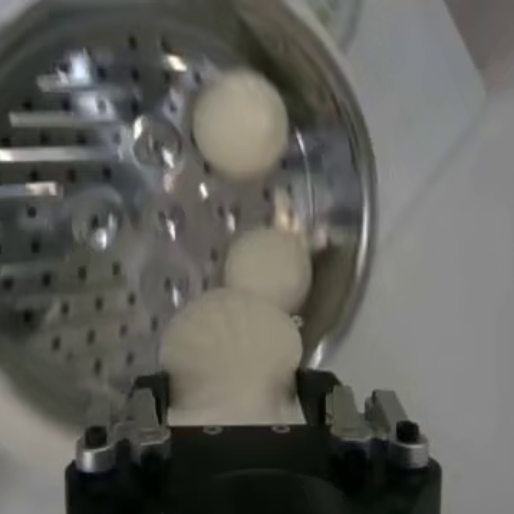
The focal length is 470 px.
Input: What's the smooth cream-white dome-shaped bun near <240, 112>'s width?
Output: Approx. 3.0 in
